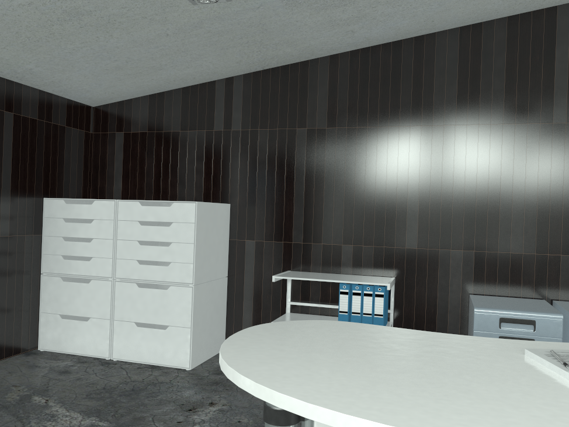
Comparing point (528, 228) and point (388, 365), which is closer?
point (388, 365)

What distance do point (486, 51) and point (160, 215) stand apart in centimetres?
254

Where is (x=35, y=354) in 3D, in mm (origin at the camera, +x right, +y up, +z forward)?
(-1860, -1051, 3849)

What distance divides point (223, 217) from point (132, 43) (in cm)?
140

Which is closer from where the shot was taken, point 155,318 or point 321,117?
point 155,318

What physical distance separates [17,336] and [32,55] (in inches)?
79.2

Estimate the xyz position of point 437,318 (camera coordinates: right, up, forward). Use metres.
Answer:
(1.08, -0.74, 3.67)

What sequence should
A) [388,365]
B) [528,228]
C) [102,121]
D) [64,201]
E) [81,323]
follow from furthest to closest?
1. [102,121]
2. [64,201]
3. [81,323]
4. [528,228]
5. [388,365]

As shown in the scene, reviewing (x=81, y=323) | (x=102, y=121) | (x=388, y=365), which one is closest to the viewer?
(x=388, y=365)

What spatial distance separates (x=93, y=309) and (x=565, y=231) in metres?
3.33

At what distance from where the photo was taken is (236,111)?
4.13 m

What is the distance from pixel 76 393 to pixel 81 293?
3.06 feet

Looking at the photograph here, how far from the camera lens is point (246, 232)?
408cm

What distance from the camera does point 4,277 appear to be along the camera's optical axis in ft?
12.0

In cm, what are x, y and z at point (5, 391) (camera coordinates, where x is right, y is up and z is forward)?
(-166, -106, 306)

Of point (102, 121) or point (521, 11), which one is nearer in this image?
point (521, 11)

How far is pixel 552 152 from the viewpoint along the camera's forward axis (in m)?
3.46

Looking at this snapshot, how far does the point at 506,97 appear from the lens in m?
3.56

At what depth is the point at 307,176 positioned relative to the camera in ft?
12.9

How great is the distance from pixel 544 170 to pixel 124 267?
2.97 metres

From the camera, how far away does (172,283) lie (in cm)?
360

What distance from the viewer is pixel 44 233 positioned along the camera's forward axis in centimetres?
392

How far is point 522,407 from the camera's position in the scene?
39.7 inches
